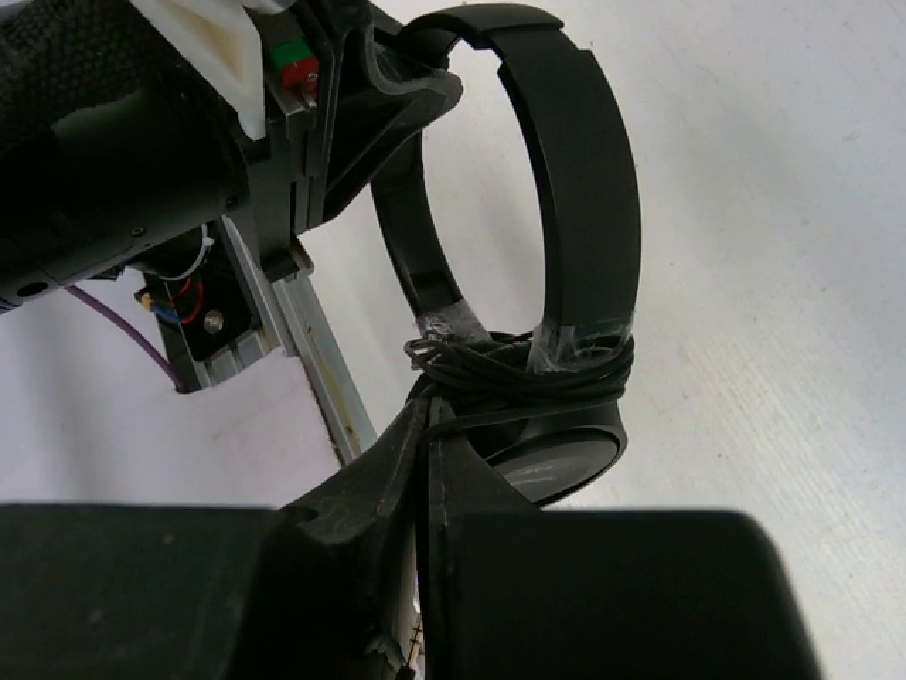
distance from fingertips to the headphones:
3 in
